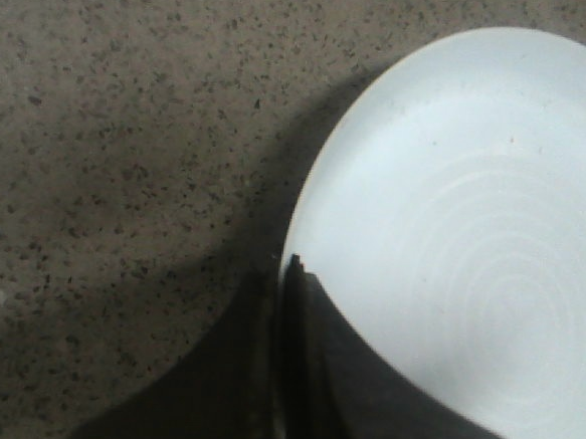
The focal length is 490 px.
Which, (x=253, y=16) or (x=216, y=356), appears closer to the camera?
(x=216, y=356)

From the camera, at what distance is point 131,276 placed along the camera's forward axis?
0.486ft

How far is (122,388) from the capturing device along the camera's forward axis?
0.141m

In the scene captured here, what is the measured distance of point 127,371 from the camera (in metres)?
0.142

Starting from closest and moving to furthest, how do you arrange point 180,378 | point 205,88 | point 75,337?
point 180,378 → point 75,337 → point 205,88

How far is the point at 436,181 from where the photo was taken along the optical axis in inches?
6.85

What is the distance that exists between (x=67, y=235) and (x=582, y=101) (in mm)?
191

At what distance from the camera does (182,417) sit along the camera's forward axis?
6.2 centimetres

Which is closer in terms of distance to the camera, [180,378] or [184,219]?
[180,378]

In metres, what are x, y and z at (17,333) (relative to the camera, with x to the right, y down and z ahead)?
(-0.076, 0.031, 0.137)

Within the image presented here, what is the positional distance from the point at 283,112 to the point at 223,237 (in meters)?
0.050

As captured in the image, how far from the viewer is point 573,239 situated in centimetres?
19.1

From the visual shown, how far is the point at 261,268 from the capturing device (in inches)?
6.28

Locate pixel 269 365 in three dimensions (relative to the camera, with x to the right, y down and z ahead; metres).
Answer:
(-0.004, 0.024, 0.083)

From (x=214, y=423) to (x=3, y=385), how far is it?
0.101 meters

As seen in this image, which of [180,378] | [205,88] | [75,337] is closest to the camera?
[180,378]

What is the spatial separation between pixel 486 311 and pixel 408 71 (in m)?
0.086

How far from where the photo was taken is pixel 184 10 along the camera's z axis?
0.563 ft

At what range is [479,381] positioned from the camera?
170mm

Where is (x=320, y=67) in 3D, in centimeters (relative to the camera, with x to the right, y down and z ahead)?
(1.0, -5.6, 18.1)

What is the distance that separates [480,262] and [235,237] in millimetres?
86

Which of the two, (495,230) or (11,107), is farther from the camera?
(495,230)

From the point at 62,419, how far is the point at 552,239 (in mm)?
173
